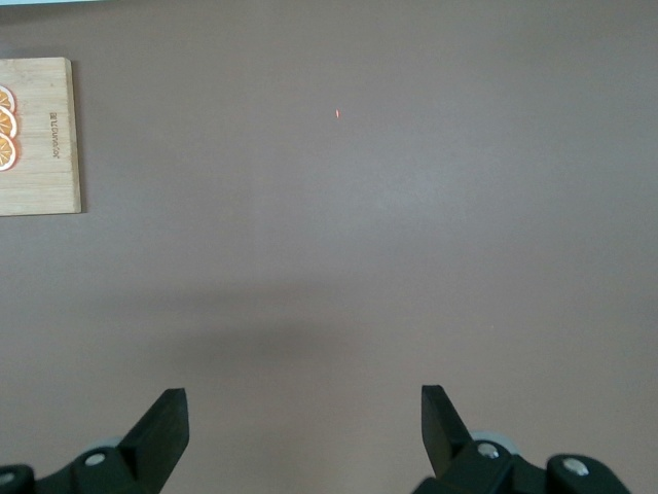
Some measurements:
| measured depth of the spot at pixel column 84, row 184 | 0.631 m |
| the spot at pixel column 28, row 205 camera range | 0.625 m |
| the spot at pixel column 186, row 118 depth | 0.619 m |
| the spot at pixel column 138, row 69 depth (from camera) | 0.616 m |
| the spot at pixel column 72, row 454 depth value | 0.663 m |
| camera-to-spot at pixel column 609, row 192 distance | 0.608 m |
